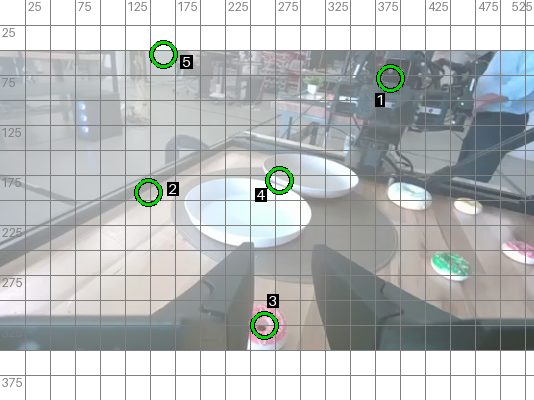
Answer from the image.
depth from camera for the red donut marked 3 ~28.7 centimetres.
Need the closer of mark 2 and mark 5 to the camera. Mark 2.
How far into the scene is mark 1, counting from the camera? ~53.8 centimetres.
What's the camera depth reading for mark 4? ~56.5 centimetres.
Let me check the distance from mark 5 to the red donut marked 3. ~555.5 centimetres.
